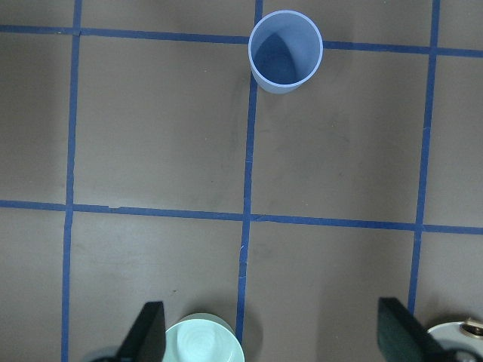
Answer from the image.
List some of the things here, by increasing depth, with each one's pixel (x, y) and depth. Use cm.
1. light blue cup: [285, 48]; 44.1 cm
2. light blue cup: [198, 337]; 48.8 cm

